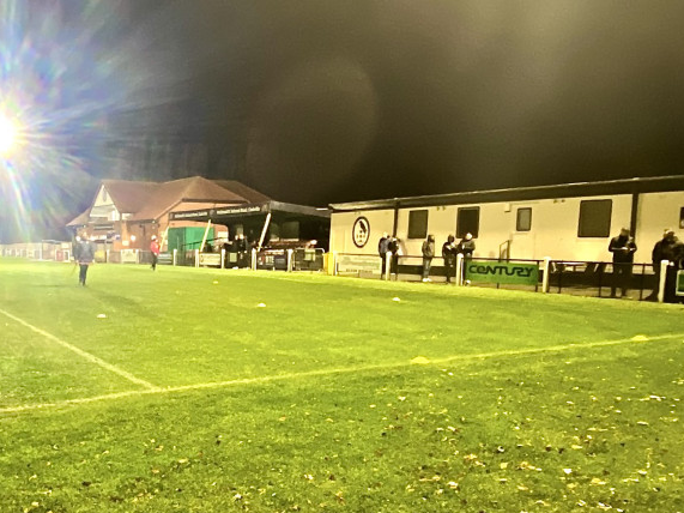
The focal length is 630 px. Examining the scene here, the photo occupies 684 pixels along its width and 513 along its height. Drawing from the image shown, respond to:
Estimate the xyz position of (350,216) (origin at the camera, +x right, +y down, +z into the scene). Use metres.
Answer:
(0.48, -2.08, 33.05)

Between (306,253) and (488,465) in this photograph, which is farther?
(306,253)

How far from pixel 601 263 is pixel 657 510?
15351 millimetres

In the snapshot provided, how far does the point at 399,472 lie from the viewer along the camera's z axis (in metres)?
3.92

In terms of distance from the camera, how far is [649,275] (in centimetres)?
1899

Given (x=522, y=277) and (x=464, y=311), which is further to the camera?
(x=522, y=277)

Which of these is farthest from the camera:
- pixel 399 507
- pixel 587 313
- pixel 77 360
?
pixel 587 313

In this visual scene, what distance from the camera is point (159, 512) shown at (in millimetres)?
3362

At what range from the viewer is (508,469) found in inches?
156

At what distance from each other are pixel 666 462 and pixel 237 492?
2.77 metres

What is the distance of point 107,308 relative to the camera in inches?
532

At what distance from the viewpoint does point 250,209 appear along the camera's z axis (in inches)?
1484

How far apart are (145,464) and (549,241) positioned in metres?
20.8

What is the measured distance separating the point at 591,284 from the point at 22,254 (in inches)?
2413

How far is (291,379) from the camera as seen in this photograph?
6.58 m

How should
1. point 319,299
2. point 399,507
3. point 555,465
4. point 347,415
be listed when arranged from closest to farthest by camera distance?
point 399,507 → point 555,465 → point 347,415 → point 319,299

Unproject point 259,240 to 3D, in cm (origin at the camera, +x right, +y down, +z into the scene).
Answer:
(-544, -107, 4280)

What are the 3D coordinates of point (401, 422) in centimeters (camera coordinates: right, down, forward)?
(48, 132, 501)

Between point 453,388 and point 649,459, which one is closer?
point 649,459

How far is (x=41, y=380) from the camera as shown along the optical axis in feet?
21.3

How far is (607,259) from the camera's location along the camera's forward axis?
20904mm

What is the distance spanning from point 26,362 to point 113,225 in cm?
5687

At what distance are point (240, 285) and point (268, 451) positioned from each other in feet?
57.2
